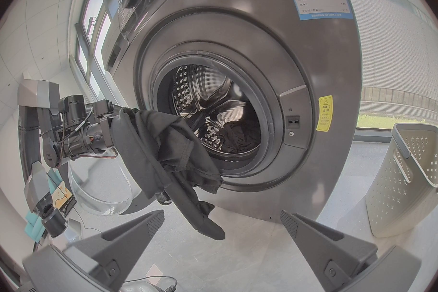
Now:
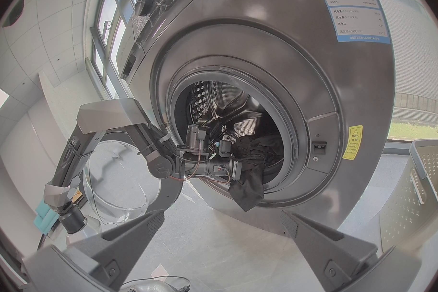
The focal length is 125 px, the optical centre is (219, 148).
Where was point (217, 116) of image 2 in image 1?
[200, 108]
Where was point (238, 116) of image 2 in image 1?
[221, 106]
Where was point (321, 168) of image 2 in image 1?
[297, 143]
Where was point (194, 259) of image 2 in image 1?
[184, 251]
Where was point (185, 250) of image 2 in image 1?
[174, 243]
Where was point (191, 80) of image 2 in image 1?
[172, 66]
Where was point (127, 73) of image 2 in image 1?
[111, 64]
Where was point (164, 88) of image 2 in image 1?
[147, 76]
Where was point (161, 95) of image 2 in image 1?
[144, 83]
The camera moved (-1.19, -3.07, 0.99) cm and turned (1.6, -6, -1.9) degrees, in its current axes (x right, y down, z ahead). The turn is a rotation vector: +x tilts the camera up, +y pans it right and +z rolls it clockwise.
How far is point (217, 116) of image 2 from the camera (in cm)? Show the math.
Same point in image 1: (200, 108)
Lens distortion: small
Without the rotation = (200, 108) rotated by (-1.6, 6, 1.9) degrees = (215, 112)
Shift in y = 112 − 116 = -4 px, too small to triangulate
Depth ≈ 61.9 cm
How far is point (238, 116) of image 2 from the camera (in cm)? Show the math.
Same point in image 1: (221, 106)
Lens distortion: small
Without the rotation = (221, 106) rotated by (-1.6, 6, 1.9) degrees = (235, 110)
Shift in y = 110 − 116 = -6 px, too small to triangulate
Depth ≈ 55.5 cm
